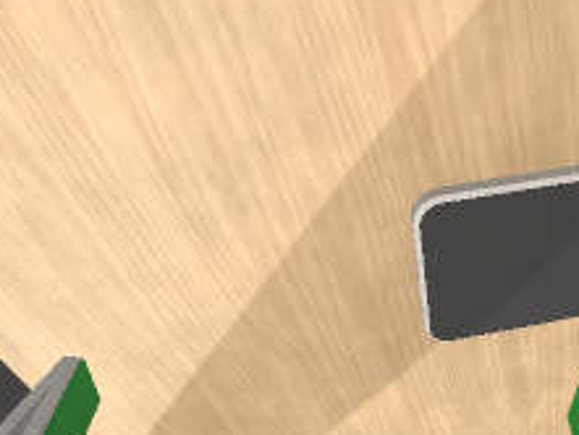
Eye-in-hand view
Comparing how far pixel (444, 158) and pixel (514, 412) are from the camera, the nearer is pixel (444, 158).
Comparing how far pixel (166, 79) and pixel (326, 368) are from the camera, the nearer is pixel (166, 79).
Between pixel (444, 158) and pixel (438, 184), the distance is 1.1 cm.
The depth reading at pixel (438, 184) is 20.3 cm.
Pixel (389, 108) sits 18.6 cm from the camera.
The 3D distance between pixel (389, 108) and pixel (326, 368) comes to 13.1 cm.
